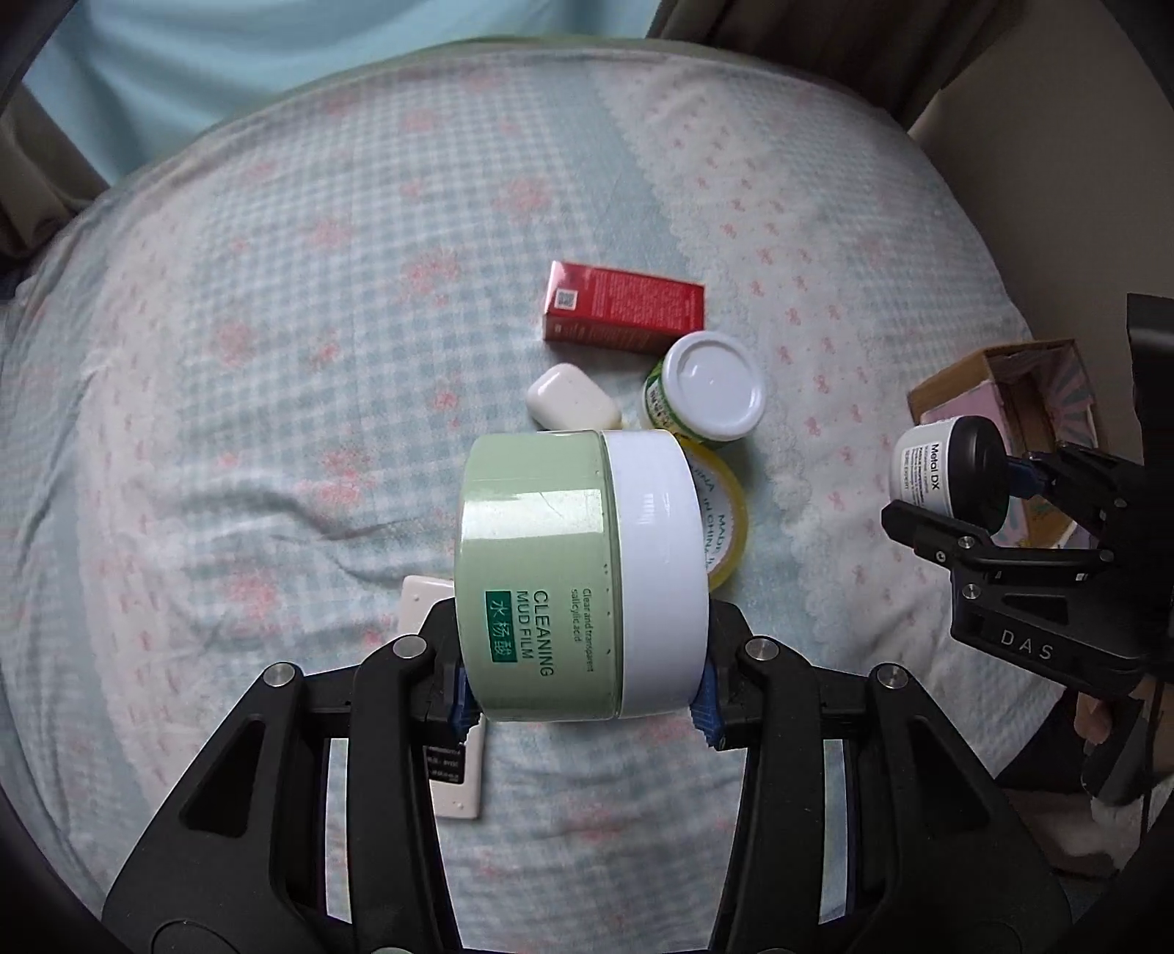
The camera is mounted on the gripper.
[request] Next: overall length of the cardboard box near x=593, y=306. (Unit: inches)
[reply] 4.0in
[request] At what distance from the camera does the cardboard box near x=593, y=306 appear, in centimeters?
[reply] 27.5cm
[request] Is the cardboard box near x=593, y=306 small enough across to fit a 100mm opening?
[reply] yep
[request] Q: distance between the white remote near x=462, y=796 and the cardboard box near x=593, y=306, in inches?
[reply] 12.4in
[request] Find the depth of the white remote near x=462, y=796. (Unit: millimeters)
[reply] 203mm
